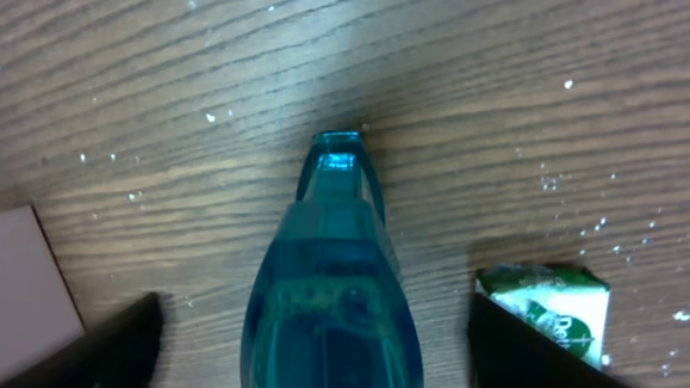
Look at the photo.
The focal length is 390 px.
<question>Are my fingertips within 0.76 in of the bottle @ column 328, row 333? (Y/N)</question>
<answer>N</answer>
